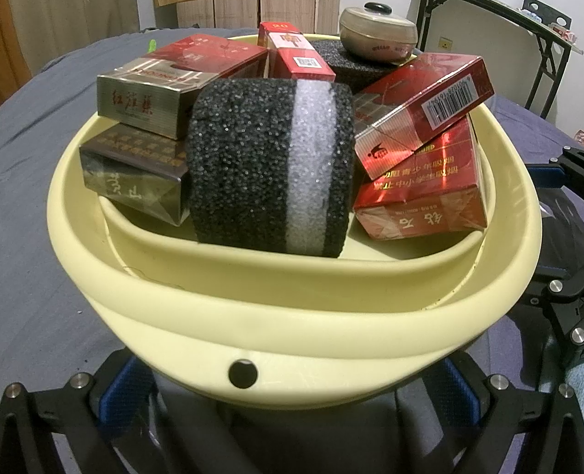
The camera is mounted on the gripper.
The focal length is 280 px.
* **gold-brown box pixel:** [140, 99]
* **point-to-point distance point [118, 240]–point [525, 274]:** 0.172m
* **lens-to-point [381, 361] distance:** 0.071m
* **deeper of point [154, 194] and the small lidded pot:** The small lidded pot
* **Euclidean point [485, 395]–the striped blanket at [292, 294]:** Not in this picture
